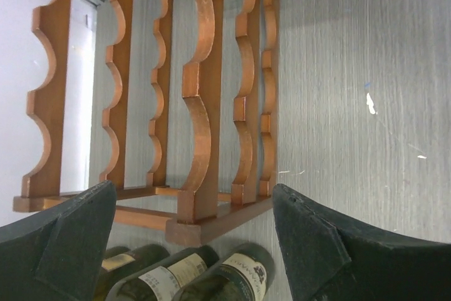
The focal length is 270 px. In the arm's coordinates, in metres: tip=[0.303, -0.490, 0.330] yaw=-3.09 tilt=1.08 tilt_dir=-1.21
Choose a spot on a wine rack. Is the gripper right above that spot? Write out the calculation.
Wine rack: pixel (205, 219)
Going straight down, the gripper lands at: (293, 184)
Offset right in the image ~ -0.021 m
Offset up in the image ~ -0.026 m
Image right, in the arm's axes = (cos(yaw), sin(yaw)) = (cos(-3.09), sin(-3.09)) = (-0.999, -0.052)
Image up, in the arm's axes = (-sin(yaw), cos(yaw)) = (0.052, -0.999)
Move = offset right * image right + offset up * image up = -0.021 * (-0.999, -0.052) + (-0.026) * (0.052, -0.999) = (0.020, 0.027) m
Goal = tip + move = (0.303, -0.490) + (0.020, 0.027) = (0.323, -0.463) m
Distance to move = sqrt(0.020**2 + 0.027**2) = 0.034 m
Lined up (within 0.02 m)? 0.034 >= 0.02, so no
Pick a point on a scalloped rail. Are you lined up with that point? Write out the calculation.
Scalloped rail: pixel (247, 19)
Going straight down, the gripper lands at: (293, 184)
Offset right in the image ~ -0.013 m
Offset up in the image ~ 0.184 m
Image right, in the arm's axes = (cos(yaw), sin(yaw)) = (cos(-3.09), sin(-3.09)) = (-0.999, -0.052)
Image up, in the arm's axes = (-sin(yaw), cos(yaw)) = (0.052, -0.999)
Move = offset right * image right + offset up * image up = -0.013 * (-0.999, -0.052) + 0.184 * (0.052, -0.999) = (0.023, -0.183) m
Goal = tip + move = (0.303, -0.490) + (0.023, -0.183) = (0.326, -0.673) m
Distance to move = sqrt(0.023**2 + (-0.183)**2) = 0.184 m
Lined up (within 0.02 m)? 0.184 >= 0.02, so no
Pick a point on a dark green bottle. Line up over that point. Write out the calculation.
Dark green bottle: pixel (133, 260)
Going straight down, the gripper lands at: (293, 184)
Offset right in the image ~ -0.238 m
Offset up in the image ~ -0.121 m
Image right, in the arm's axes = (cos(yaw), sin(yaw)) = (cos(-3.09), sin(-3.09)) = (-0.999, -0.052)
Image up, in the arm's axes = (-sin(yaw), cos(yaw)) = (0.052, -0.999)
Move = offset right * image right + offset up * image up = -0.238 * (-0.999, -0.052) + (-0.121) * (0.052, -0.999) = (0.231, 0.133) m
Goal = tip + move = (0.303, -0.490) + (0.231, 0.133) = (0.534, -0.357) m
Distance to move = sqrt(0.231**2 + 0.133**2) = 0.267 m
Lined up before moving (within 0.02 m)? 0.267 >= 0.02, so no
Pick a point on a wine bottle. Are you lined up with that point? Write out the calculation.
Wine bottle: pixel (153, 285)
Going straight down, the gripper lands at: (293, 184)
Offset right in the image ~ -0.133 m
Offset up in the image ~ -0.117 m
Image right, in the arm's axes = (cos(yaw), sin(yaw)) = (cos(-3.09), sin(-3.09)) = (-0.999, -0.052)
Image up, in the arm's axes = (-sin(yaw), cos(yaw)) = (0.052, -0.999)
Move = offset right * image right + offset up * image up = -0.133 * (-0.999, -0.052) + (-0.117) * (0.052, -0.999) = (0.127, 0.124) m
Goal = tip + move = (0.303, -0.490) + (0.127, 0.124) = (0.430, -0.366) m
Distance to move = sqrt(0.127**2 + 0.124**2) = 0.177 m
Lined up (within 0.02 m)? 0.177 >= 0.02, so no
